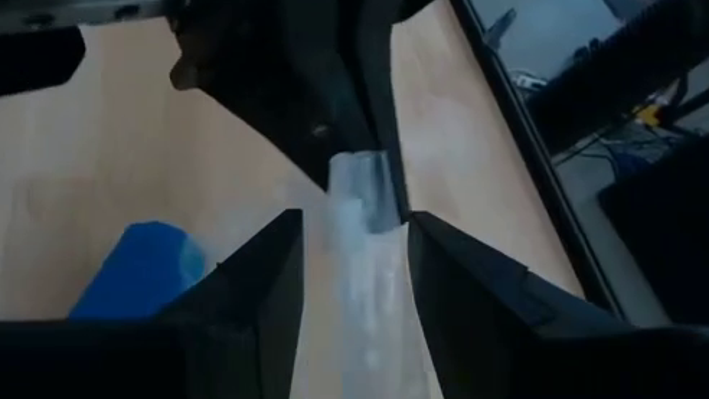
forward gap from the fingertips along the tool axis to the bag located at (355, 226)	1.9 cm.
